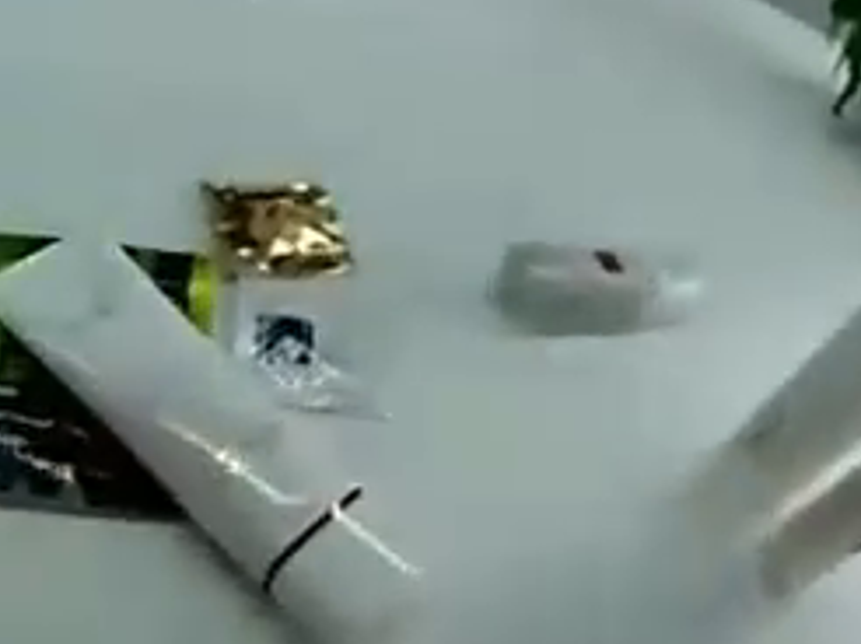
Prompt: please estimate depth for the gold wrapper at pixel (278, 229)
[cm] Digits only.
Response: 33.0

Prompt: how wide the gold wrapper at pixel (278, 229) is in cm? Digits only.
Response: 6.1

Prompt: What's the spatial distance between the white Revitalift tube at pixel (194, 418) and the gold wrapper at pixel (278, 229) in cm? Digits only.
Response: 12.6

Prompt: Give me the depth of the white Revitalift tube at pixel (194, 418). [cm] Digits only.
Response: 23.5

